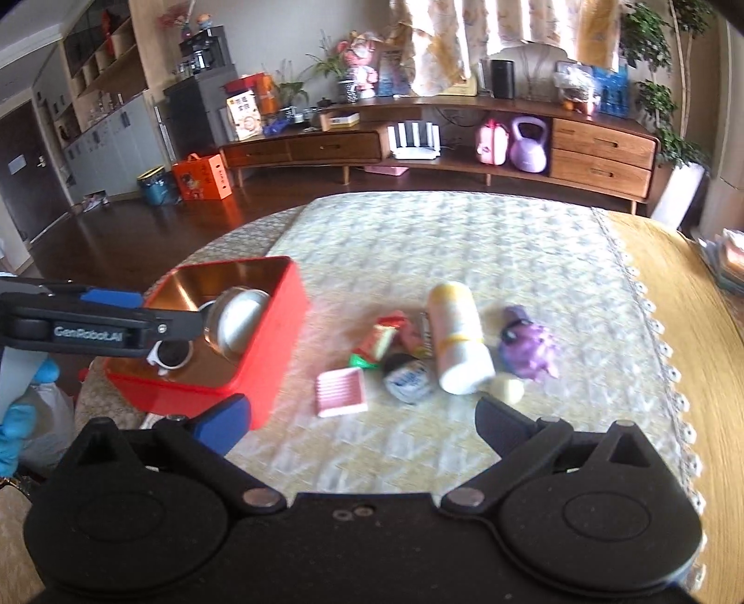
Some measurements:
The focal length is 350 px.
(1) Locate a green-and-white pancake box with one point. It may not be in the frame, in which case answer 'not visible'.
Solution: not visible
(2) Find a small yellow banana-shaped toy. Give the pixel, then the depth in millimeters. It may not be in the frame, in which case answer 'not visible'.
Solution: not visible
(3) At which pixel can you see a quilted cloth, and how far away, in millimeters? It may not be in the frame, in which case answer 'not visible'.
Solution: (442, 242), 458 millimeters
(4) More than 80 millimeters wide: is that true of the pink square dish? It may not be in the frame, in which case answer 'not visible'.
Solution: no
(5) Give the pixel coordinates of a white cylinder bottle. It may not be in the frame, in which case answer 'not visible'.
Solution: (458, 344)
